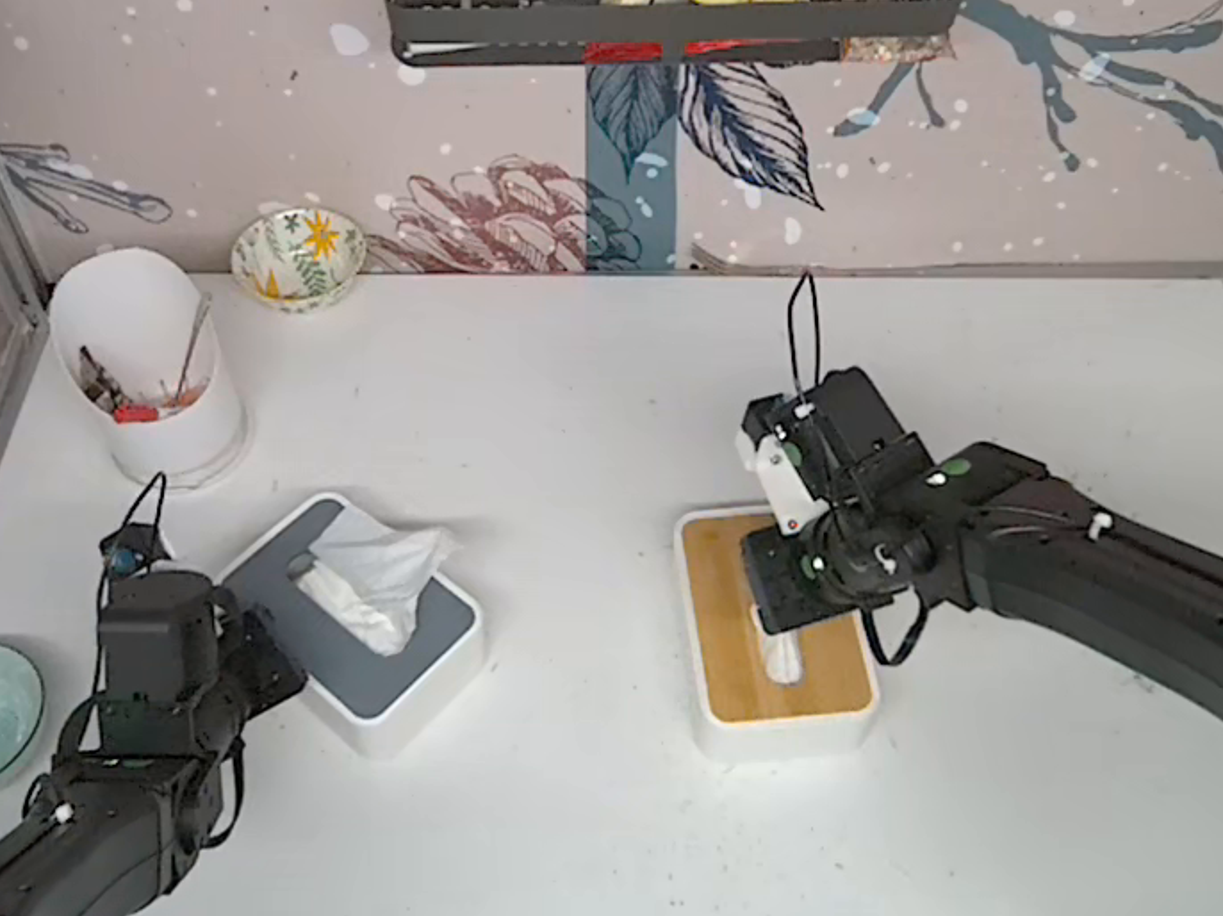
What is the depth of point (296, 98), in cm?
112.6
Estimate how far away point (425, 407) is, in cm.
112.5
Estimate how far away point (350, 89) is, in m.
1.121
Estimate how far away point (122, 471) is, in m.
1.067
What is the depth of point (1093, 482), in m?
1.075
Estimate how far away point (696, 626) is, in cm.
92.5
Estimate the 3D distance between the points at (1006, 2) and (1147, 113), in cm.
19.3
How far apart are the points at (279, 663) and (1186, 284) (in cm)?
91.0
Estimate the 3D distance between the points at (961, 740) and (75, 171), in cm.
89.6
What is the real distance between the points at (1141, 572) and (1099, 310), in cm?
68.4
